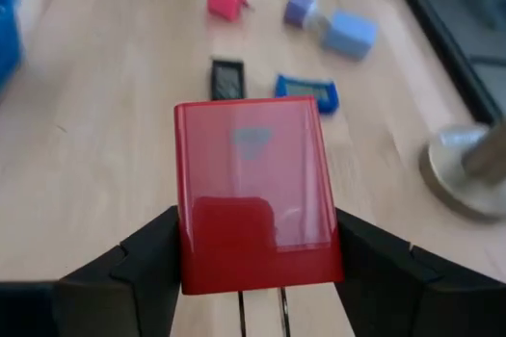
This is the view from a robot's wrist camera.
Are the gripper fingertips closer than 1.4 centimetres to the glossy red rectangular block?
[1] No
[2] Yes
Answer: [1]
